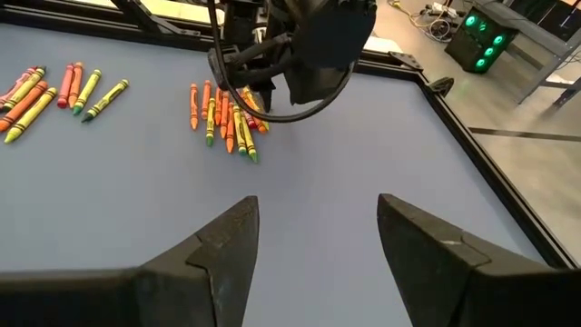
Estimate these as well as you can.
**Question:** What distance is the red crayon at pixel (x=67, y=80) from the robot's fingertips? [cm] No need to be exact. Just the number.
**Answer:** 41

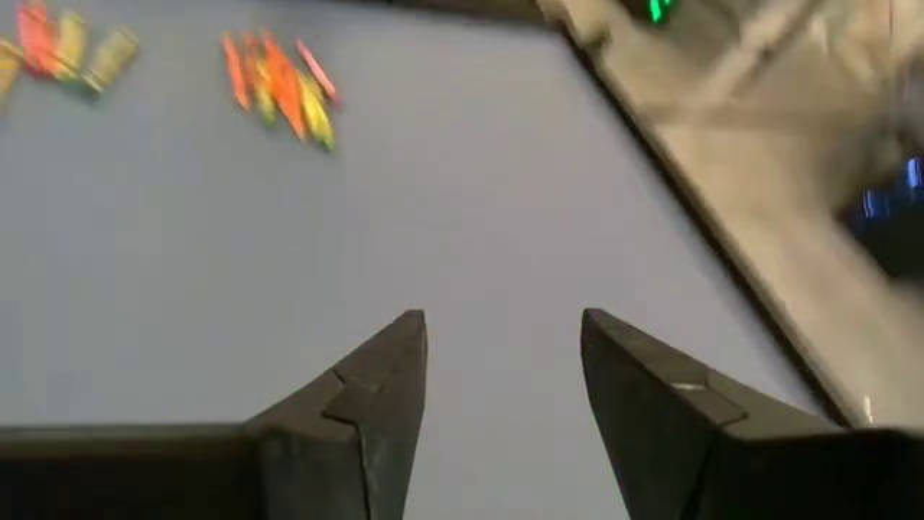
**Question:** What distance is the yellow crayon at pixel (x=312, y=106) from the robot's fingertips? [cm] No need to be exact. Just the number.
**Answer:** 37

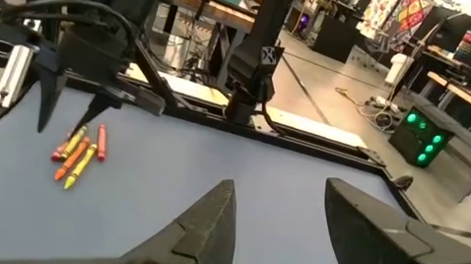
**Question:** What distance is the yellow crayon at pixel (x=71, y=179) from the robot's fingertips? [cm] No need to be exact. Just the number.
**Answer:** 35

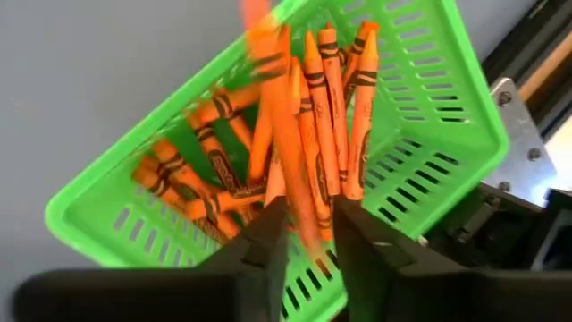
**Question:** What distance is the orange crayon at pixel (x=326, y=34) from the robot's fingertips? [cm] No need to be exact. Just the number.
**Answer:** 7

